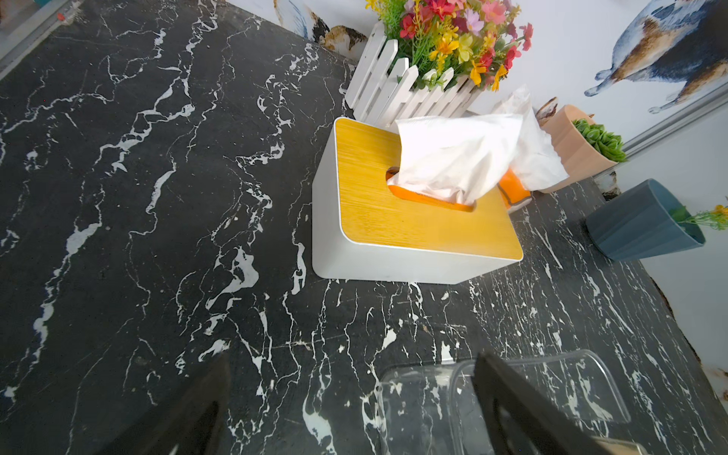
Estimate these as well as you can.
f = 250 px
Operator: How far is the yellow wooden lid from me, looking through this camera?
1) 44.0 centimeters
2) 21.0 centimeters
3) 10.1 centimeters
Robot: 2)
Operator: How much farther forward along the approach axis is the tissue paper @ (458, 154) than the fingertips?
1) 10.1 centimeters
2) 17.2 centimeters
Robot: 2)
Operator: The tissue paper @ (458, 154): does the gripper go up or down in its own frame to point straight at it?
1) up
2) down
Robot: 1)
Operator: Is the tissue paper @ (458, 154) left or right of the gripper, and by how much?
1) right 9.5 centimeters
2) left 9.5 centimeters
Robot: 1)
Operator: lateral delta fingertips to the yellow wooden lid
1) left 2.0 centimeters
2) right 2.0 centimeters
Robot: 2)
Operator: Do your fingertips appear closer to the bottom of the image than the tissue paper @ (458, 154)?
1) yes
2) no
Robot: 1)
